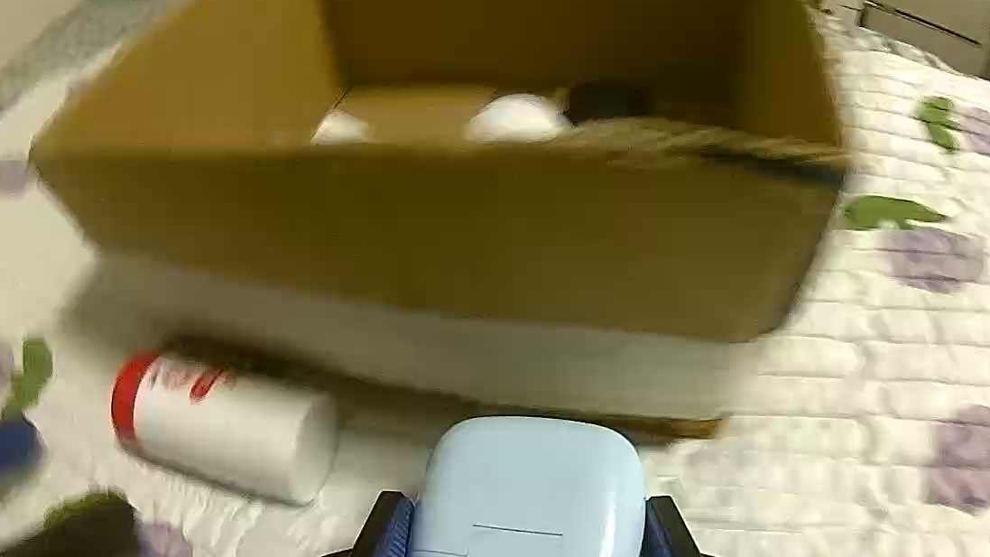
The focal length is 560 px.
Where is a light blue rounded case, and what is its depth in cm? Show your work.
Location: (524, 524)
Endpoints: (415, 513), (642, 546)
Size in pixels = √((642 − 415)² + (546 − 513)²) = 229 px
True size ≈ 4.3 cm
Distance = focal length × true size / size in pixels = 560 × 4.3 / 229 = 10.5 cm
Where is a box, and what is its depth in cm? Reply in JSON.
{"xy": [436, 233], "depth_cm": 9.8}
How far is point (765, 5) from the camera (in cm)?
15.4
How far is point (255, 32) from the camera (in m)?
0.196
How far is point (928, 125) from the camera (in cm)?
21.4
